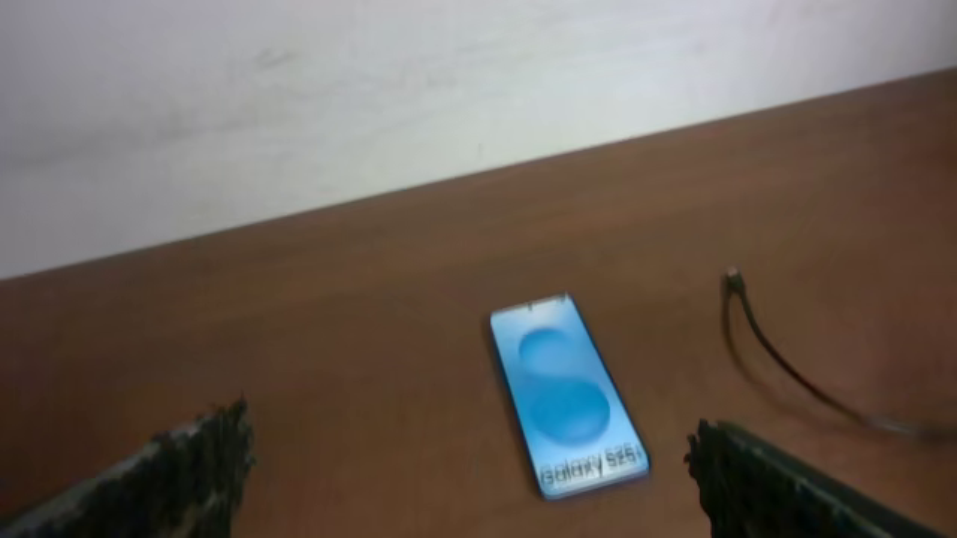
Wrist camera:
the phone_width: 7 centimeters.
the phone z distance from camera: 35 centimeters.
